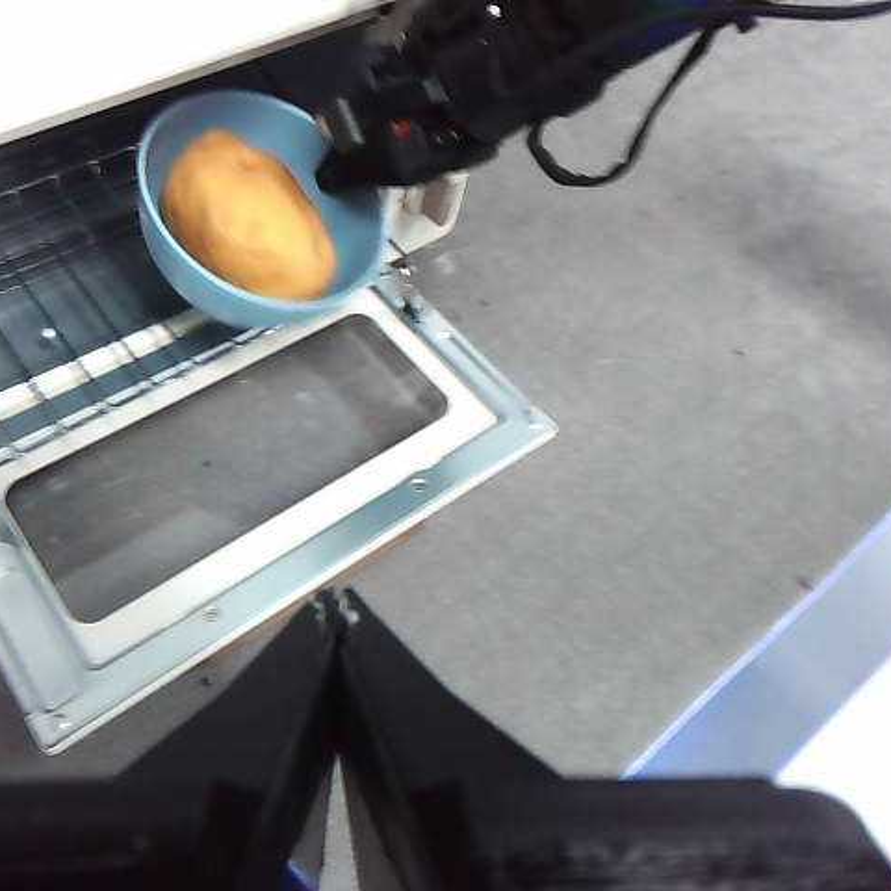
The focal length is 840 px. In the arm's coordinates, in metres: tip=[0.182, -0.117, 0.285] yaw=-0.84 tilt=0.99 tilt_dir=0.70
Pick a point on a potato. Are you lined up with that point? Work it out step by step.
Potato: at (245, 214)
Going straight down, the gripper lands: below the image
Error right in the image ≈ -0.036 m
Error up in the image ≈ 0.275 m
Image right, in the arm's axes = (cos(yaw), sin(yaw)) = (cos(-0.84), sin(-0.84)) = (0.667, -0.745)
Image up, in the arm's axes = (-sin(yaw), cos(yaw)) = (0.745, 0.667)
Move = error right * image right + error up * image up = -0.036 * (0.667, -0.745) + 0.275 * (0.745, 0.667) = (0.181, 0.210) m
Target = tip + move = (0.182, -0.117) + (0.181, 0.210) = (0.363, 0.093) m
Length of the move = sqrt(0.181^2 + 0.210^2) = 0.277 m
Lined up (within 0.02 m)? 0.277 >= 0.02, so no
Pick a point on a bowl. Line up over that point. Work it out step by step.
Bowl: at (162, 206)
Going straight down, the gripper lands: below the image
Error right in the image ≈ -0.077 m
Error up in the image ≈ 0.289 m
Image right, in the arm's axes = (cos(yaw), sin(yaw)) = (cos(-0.84), sin(-0.84)) = (0.667, -0.745)
Image up, in the arm's axes = (-sin(yaw), cos(yaw)) = (0.745, 0.667)
Move = error right * image right + error up * image up = -0.077 * (0.667, -0.745) + 0.289 * (0.745, 0.667) = (0.164, 0.250) m
Target = tip + move = (0.182, -0.117) + (0.164, 0.250) = (0.346, 0.133) m
Length of the move = sqrt(0.164^2 + 0.250^2) = 0.299 m
Already lined up (within 0.02 m)? 0.299 >= 0.02, so no
